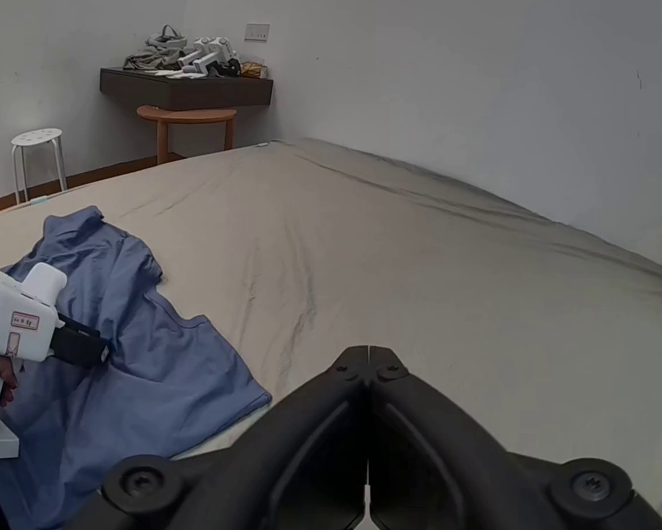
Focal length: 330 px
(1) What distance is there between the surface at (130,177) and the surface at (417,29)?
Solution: 1174 millimeters
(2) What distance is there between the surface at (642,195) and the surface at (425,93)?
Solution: 972 millimeters
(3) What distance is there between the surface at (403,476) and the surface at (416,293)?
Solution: 538 millimeters
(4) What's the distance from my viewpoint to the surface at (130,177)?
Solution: 819 millimeters
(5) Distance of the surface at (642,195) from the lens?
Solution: 824 millimeters
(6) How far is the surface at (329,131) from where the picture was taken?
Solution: 1437 millimeters
